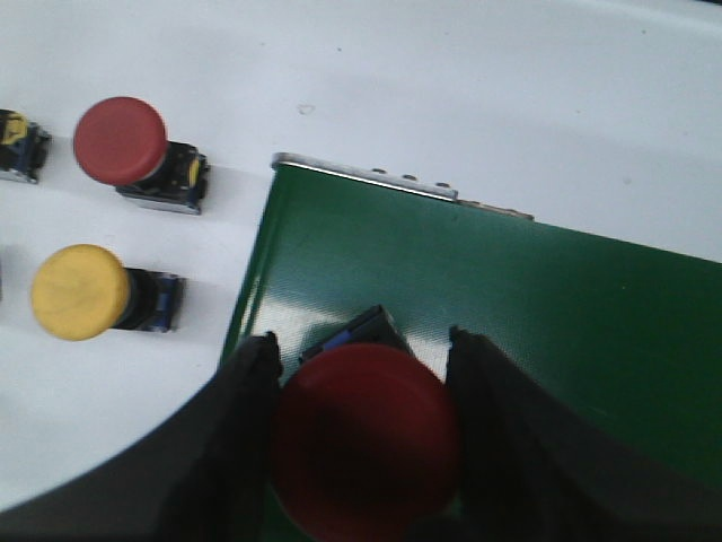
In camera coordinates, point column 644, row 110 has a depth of three hundred twelve millimetres.
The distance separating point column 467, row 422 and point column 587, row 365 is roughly one hundred forty-one millimetres.
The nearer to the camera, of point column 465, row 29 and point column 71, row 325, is point column 71, row 325.
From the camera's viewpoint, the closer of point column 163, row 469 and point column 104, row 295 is point column 163, row 469.
